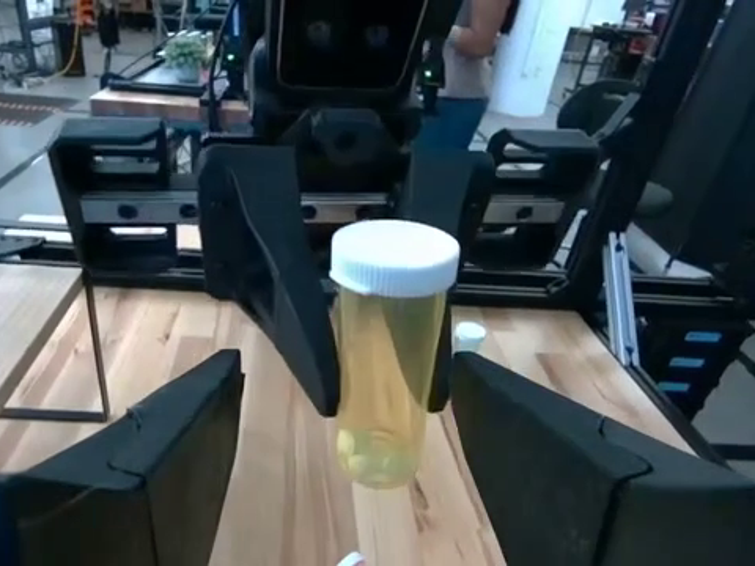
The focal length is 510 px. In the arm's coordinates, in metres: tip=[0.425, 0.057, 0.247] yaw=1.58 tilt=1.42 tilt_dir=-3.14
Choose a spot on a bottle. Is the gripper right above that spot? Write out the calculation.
Bottle: at (389, 360)
Where the gripper would land: (357, 376)
Gap right in the image ≈ 0.007 m
Gap up in the image ≈ 0.002 m
Image right, in the arm's axes = (cos(yaw), sin(yaw)) = (cos(1.58), sin(1.58)) = (-0.009, 1.000)
Image up, in the arm's axes = (-sin(yaw), cos(yaw)) = (-1.000, -0.009)
Move = gap right × image right + gap up × image up = 0.007 × (-0.009, 1.000) + 0.002 × (-1.000, -0.009) = (-0.002, 0.007) m
Goal = tip + move = (0.425, 0.057) + (-0.002, 0.007) = (0.423, 0.064) m
Distance to move = √((-0.002)² + 0.007²) = 0.007 m
Lined up (within 0.02 m)? 0.007 < 0.02, so yes
